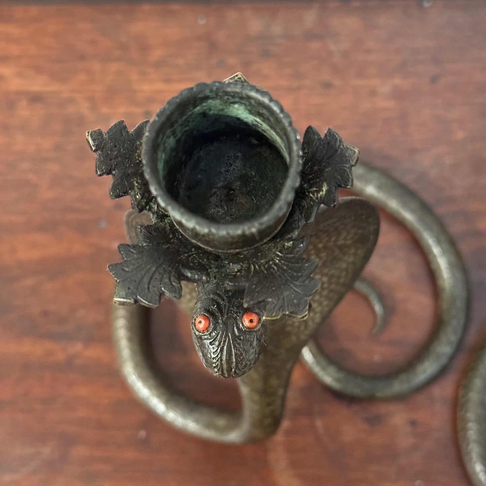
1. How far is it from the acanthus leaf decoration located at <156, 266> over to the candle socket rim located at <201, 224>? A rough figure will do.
2 centimetres
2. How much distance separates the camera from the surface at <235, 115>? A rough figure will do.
15 centimetres
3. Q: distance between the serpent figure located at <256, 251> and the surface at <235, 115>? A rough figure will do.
3 centimetres
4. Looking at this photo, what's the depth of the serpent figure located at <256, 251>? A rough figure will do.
15 centimetres
